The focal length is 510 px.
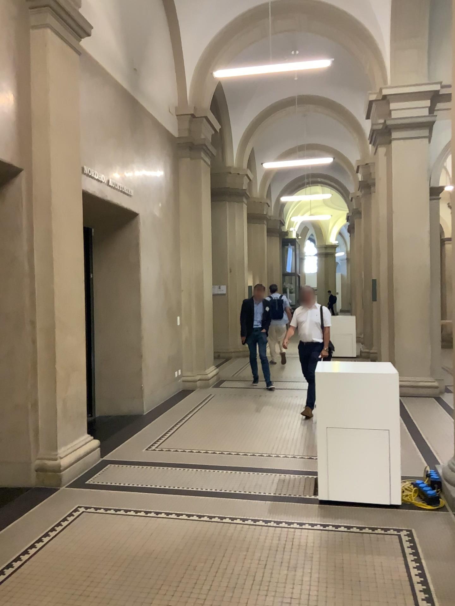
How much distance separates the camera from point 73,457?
15.3 feet

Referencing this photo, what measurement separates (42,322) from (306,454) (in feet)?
8.91

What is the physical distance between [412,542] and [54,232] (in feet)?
11.8

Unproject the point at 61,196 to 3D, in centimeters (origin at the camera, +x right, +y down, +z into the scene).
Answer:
(-145, -88, 445)

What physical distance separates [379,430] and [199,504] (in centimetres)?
145

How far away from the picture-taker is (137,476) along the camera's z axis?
4.41m

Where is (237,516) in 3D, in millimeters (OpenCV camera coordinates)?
(75, 1569, 3615)

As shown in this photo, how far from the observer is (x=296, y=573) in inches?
114

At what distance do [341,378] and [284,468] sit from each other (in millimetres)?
1203

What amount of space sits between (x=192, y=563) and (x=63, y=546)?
0.85 meters

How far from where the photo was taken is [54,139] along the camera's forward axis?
4391mm

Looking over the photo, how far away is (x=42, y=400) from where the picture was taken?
434cm

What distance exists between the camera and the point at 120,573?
2924 millimetres

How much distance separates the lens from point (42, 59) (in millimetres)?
4359

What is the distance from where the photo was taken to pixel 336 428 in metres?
3.83

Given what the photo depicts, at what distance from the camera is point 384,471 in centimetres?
372

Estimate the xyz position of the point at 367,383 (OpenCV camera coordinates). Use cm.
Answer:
(105, 65, 376)
